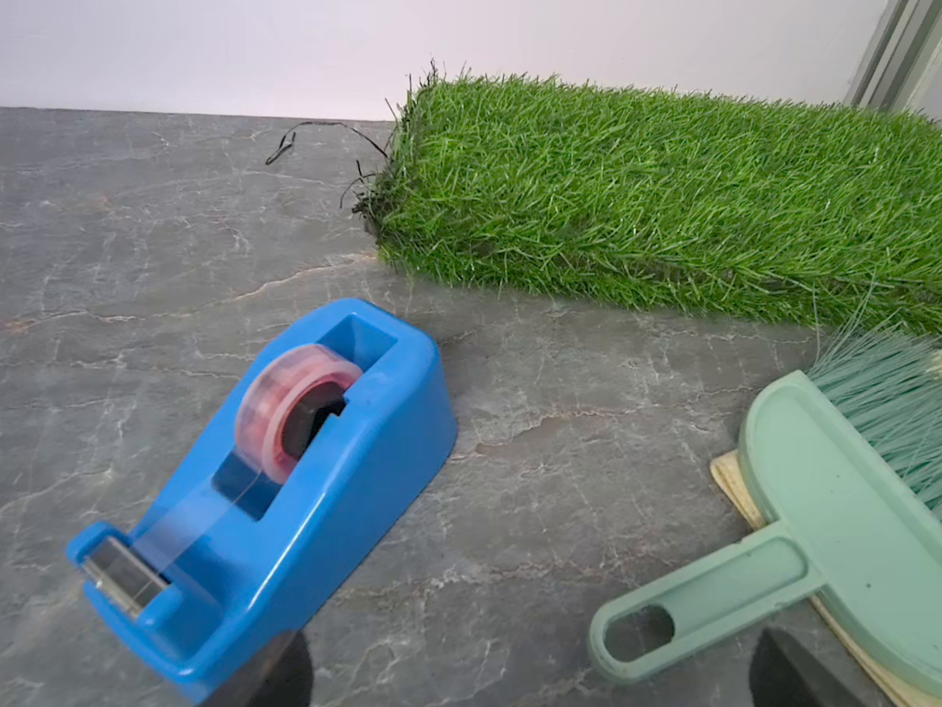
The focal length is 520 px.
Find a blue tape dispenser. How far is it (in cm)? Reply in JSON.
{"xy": [329, 437], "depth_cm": 15.9}
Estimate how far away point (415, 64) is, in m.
0.391
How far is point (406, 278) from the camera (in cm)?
27.9
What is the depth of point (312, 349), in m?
0.165
